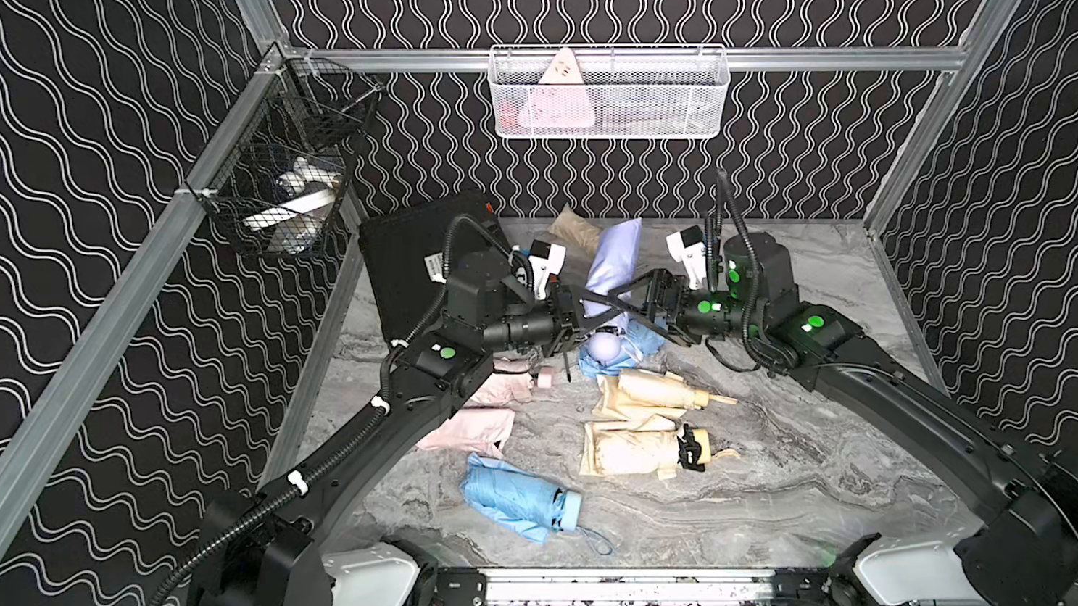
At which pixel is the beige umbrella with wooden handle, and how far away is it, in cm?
(613, 448), 85.8 cm
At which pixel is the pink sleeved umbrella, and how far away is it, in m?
(499, 388), 0.927 m
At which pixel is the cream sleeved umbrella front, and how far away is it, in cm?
(636, 393), 92.3 cm
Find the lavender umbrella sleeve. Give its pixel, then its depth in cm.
(617, 254), 74.2 cm
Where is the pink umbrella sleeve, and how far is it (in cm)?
(486, 430), 87.3 cm
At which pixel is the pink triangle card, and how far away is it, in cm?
(560, 100), 88.3 cm
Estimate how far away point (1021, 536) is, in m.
0.41
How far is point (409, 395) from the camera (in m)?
0.53
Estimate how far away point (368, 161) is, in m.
1.16
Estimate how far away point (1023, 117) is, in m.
0.84
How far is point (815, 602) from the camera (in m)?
0.76
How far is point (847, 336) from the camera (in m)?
0.56
